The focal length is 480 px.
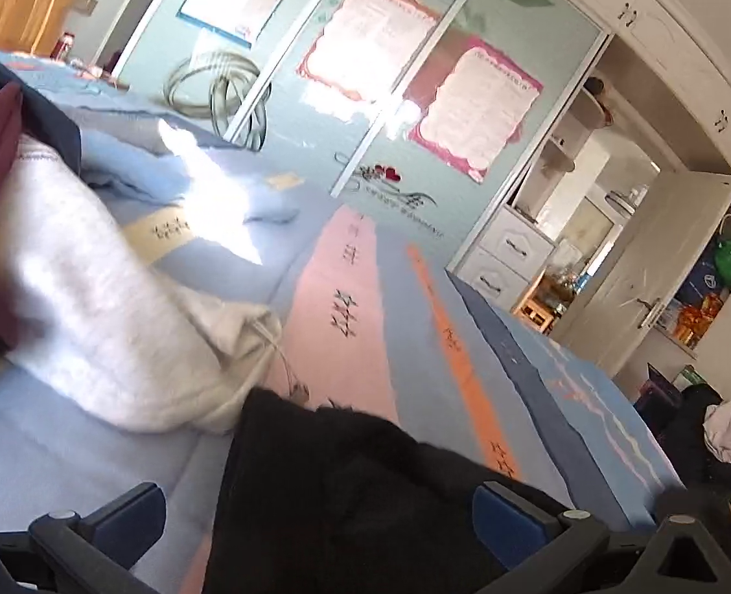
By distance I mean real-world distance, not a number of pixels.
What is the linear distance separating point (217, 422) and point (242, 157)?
111.1cm

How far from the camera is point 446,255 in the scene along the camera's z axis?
95.47 inches

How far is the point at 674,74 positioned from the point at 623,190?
8.799 feet

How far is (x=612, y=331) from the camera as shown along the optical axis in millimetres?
2723

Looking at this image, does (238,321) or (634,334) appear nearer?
(238,321)

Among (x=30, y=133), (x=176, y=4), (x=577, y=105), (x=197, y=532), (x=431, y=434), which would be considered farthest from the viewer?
(x=577, y=105)

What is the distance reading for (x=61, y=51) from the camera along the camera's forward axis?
1.352 meters

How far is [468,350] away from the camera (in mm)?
774

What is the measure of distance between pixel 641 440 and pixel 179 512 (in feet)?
3.934

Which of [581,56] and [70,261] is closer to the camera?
[70,261]

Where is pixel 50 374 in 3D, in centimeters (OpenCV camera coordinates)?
(-16.0, 3.5, 20.8)

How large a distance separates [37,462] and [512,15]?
8.393ft

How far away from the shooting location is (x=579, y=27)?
2.056m

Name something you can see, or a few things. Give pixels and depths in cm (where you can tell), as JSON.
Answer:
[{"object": "bed", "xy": [54, 443], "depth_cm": 18.1}, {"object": "black cloth", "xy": [339, 506]}]

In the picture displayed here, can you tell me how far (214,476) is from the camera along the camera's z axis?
0.741ft

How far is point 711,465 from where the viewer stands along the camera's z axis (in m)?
1.360

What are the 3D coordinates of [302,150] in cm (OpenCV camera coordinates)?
(-28.4, -70.5, 223.2)

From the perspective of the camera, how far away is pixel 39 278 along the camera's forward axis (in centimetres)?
17.8
